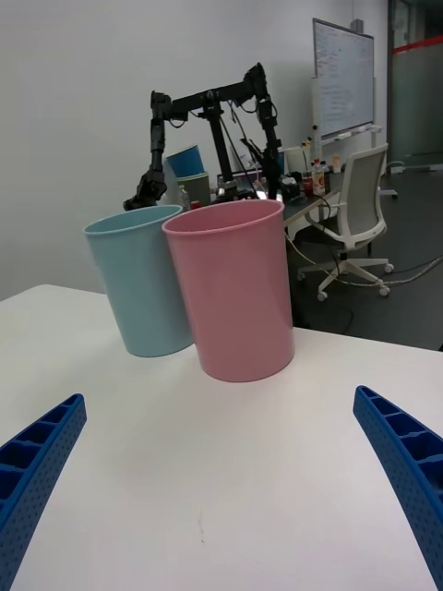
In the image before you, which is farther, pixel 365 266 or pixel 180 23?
pixel 365 266

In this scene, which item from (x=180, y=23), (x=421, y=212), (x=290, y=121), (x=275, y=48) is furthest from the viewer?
(x=421, y=212)

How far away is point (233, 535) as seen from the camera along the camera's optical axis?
0.32 m

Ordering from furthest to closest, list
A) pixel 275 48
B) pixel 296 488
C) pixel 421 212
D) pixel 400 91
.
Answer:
pixel 400 91
pixel 421 212
pixel 275 48
pixel 296 488

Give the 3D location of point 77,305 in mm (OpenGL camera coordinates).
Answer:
(-345, -17, -894)

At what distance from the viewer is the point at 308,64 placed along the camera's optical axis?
355.0cm

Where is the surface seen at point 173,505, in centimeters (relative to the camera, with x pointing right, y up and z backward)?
(-4.3, -20.3, -35.3)

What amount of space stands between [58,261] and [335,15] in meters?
4.30

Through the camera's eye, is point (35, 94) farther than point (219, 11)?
No

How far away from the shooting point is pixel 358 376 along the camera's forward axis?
476 millimetres

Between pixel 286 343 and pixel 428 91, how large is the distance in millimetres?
7354

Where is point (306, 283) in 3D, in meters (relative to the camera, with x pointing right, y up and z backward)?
(0.695, 0.120, -2.837)

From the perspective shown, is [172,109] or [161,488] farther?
[172,109]

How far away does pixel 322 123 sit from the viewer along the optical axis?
3.28 meters

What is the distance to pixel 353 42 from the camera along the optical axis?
3.67 metres

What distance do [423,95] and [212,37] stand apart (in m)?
5.32

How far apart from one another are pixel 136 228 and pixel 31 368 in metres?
0.34

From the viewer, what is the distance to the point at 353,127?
3912 mm

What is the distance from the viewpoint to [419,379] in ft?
1.47

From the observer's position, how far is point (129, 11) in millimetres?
1883

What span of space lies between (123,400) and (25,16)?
1769 mm

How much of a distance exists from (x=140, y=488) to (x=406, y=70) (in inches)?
302.93

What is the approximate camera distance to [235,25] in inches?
101.80
